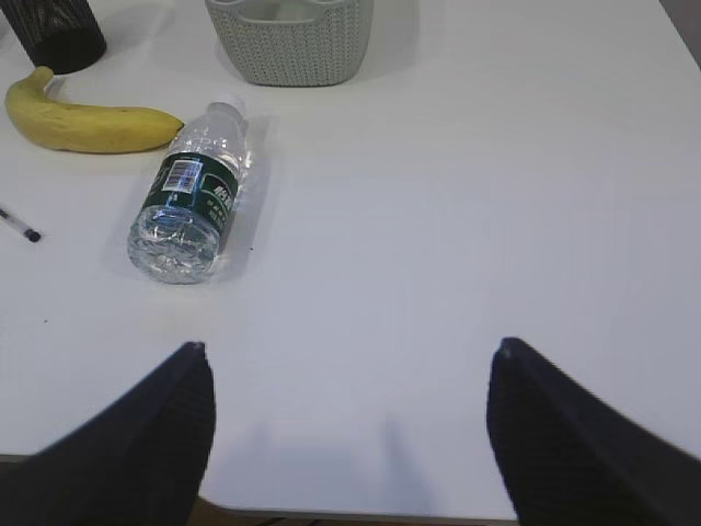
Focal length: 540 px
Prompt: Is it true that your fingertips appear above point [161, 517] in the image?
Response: yes

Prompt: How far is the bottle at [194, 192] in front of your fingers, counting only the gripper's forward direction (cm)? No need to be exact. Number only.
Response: 27

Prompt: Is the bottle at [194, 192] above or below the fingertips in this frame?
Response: above

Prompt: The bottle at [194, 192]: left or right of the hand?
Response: left

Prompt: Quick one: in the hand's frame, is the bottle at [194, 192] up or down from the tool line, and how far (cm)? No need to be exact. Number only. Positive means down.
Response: 5

